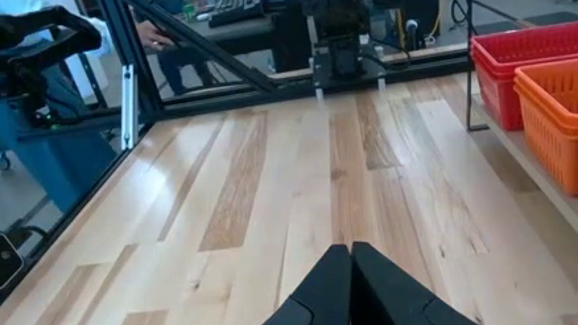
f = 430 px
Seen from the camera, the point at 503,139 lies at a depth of 0.422 m.
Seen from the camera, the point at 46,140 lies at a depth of 0.838 m.
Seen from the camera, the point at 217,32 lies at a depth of 1.157 m.
